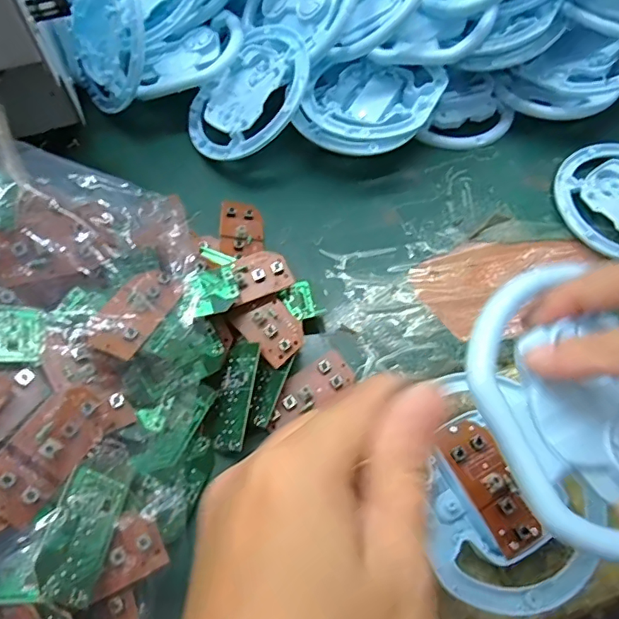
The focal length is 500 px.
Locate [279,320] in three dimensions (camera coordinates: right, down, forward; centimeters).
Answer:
(-1.7, 0.6, 29.3)

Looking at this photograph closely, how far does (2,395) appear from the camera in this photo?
0.22 metres

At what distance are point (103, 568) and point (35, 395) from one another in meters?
0.09

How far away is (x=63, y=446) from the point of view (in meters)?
0.23

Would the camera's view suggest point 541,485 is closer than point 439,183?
Yes

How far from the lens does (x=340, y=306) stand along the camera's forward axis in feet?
1.06

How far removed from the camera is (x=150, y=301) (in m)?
0.27

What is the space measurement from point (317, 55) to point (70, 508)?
315mm

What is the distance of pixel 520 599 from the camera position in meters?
0.21

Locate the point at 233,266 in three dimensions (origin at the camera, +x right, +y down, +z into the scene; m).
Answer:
(-0.046, -0.026, 0.299)

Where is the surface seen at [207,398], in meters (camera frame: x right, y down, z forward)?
(-0.057, 0.050, 0.279)

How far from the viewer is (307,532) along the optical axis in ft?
0.38

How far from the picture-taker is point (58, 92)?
1.137 feet

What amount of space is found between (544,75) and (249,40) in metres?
0.23

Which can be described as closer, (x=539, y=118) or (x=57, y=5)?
(x=57, y=5)

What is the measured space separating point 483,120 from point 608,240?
0.442 feet

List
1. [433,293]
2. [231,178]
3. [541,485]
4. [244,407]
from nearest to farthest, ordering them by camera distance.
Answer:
[541,485] → [244,407] → [433,293] → [231,178]

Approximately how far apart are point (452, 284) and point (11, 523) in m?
0.28

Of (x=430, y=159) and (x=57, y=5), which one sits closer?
(x=57, y=5)

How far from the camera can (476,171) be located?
1.247ft

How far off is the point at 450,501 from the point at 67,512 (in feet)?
0.57

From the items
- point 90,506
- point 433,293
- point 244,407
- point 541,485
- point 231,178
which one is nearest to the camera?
point 541,485

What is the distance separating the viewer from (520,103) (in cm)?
39.9
